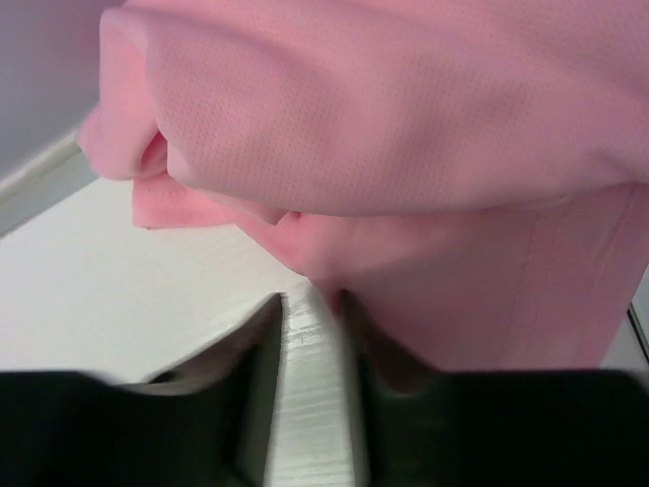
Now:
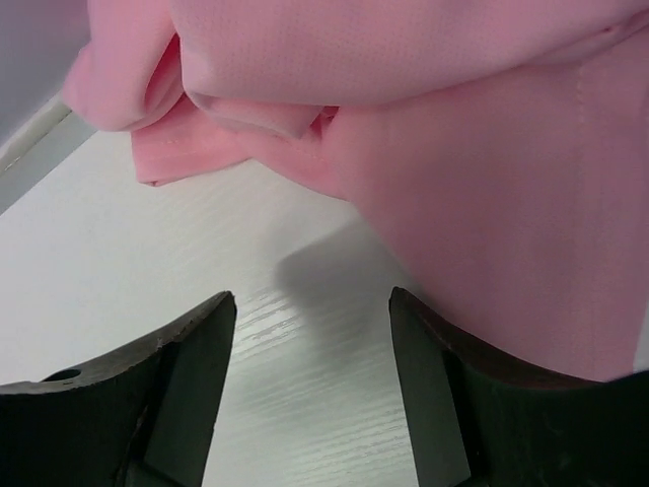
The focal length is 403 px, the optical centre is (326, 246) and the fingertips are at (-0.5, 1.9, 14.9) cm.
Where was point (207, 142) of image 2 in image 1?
[199, 200]
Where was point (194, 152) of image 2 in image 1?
[186, 207]
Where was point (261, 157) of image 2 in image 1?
[242, 224]
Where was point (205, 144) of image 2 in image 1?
[197, 201]
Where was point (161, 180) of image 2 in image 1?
[155, 227]
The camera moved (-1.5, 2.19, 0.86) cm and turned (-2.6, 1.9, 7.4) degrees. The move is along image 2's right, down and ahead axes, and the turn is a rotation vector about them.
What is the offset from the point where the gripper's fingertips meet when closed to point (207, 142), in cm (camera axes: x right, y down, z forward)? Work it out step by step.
In image 1: (199, 200)
Lens distortion: small
Corrected for the turn = (199, 200) rotated by (2.6, -1.9, -7.4) degrees = (177, 199)
Disparity in y = 199 - 142 = 57 px
Pixels from centre = 199 - 246 = -47 px
Depth = (focal length * move down - pixels from centre * move ahead) / disparity = (403 * 2.19 - (-47) * 0.86) / 57 = (882.57 - (-40.42)) / 57 = 922.99 / 57 = 16.2 cm
Right of the camera = (x - centre x) * depth / focal length = (207 - 326) * 16.2 / 403 = -4.8 cm
Down from the camera = (y - centre y) * depth / focal length = (142 - 246) * 16.2 / 403 = -4.2 cm
Offset = (right, down, depth) - fingertips = (-4.8, -4.2, 16.2) - (-0.5, 1.9, 14.9) = (-4.3, -6.1, 1.3) cm
Between the fingers? no
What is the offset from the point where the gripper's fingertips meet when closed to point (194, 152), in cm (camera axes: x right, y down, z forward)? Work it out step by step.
In image 1: (186, 207)
Lens distortion: small
Corrected for the turn = (186, 207) rotated by (2.6, -1.9, -7.4) degrees = (165, 207)
Disparity in y = 207 - 152 = 55 px
Pixels from centre = 207 - 246 = -39 px
Depth = (focal length * move down - pixels from centre * move ahead) / disparity = (403 * 2.19 - (-39) * 0.86) / 55 = (882.57 - (-33.54)) / 55 = 916.11 / 55 = 16.7 cm
Right of the camera = (x - centre x) * depth / focal length = (194 - 326) * 16.7 / 403 = -5.5 cm
Down from the camera = (y - centre y) * depth / focal length = (152 - 246) * 16.7 / 403 = -3.9 cm
Offset = (right, down, depth) - fingertips = (-5.5, -3.9, 16.7) - (-0.5, 1.9, 14.9) = (-5.0, -5.8, 1.8) cm
Between the fingers? no
